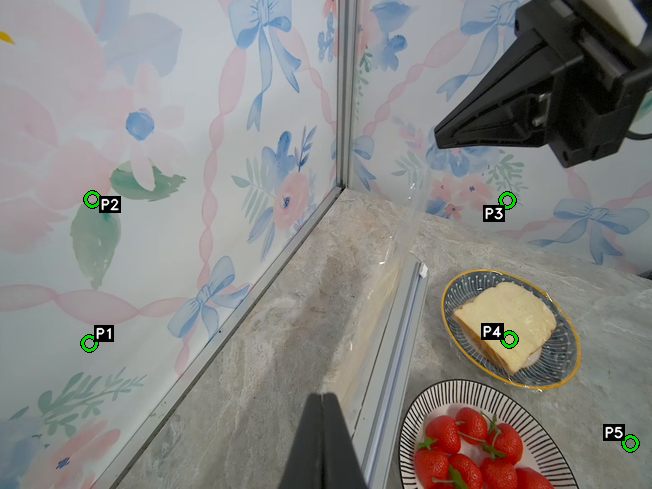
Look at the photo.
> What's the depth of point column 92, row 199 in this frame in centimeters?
27.2cm.
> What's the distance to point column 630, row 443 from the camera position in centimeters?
37.6cm.
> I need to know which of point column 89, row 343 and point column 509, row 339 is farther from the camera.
Point column 509, row 339.
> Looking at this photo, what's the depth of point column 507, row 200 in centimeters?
65.5cm.
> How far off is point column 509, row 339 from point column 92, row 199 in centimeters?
57.6cm.
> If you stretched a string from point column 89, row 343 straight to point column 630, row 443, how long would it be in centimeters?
70.7cm.
